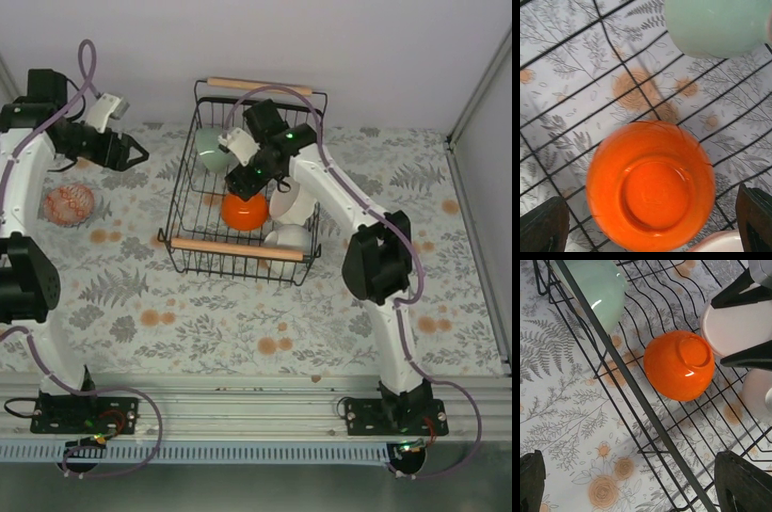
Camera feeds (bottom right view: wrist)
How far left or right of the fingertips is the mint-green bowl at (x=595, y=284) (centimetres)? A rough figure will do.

left 4

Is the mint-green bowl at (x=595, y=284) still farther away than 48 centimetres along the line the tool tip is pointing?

No

